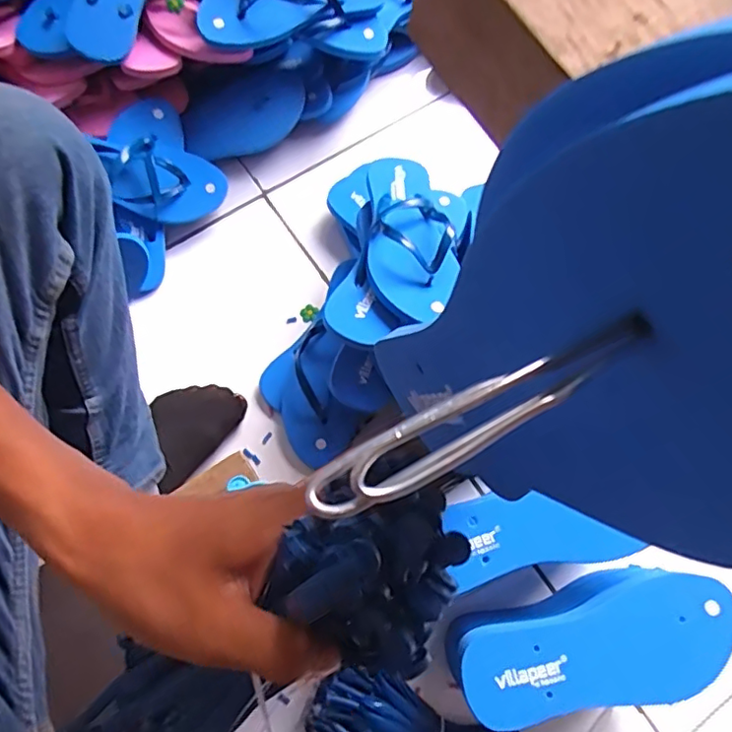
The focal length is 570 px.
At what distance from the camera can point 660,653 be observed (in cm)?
49.0

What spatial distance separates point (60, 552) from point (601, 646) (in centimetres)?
44.3

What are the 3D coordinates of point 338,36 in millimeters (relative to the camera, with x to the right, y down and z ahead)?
(-35, -409, 689)

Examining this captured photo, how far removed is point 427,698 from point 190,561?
479 millimetres

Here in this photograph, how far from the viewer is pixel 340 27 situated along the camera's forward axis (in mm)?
688

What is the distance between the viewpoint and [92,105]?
2.232 ft

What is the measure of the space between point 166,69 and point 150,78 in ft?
0.073

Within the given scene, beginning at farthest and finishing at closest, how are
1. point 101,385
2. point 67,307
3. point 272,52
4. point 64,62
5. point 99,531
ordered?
1. point 272,52
2. point 64,62
3. point 101,385
4. point 67,307
5. point 99,531

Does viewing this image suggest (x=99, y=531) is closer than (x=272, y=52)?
Yes

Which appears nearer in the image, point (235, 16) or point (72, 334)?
point (72, 334)

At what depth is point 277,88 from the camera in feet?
2.373

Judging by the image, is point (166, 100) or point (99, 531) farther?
point (166, 100)

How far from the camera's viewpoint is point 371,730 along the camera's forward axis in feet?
1.816

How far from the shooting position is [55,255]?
329 mm

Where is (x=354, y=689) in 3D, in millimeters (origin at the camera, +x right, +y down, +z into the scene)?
(-12, 312, 559)

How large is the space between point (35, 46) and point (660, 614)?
0.864 metres

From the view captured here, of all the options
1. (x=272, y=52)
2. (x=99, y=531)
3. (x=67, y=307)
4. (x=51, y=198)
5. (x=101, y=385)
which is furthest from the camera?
(x=272, y=52)

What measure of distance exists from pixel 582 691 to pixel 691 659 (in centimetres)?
9.6

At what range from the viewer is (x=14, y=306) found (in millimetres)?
323

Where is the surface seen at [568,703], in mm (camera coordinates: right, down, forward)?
(164, 274, 476)

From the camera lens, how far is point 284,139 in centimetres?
74.9

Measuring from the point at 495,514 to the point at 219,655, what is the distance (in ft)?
1.171

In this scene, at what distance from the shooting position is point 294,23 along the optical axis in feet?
2.150
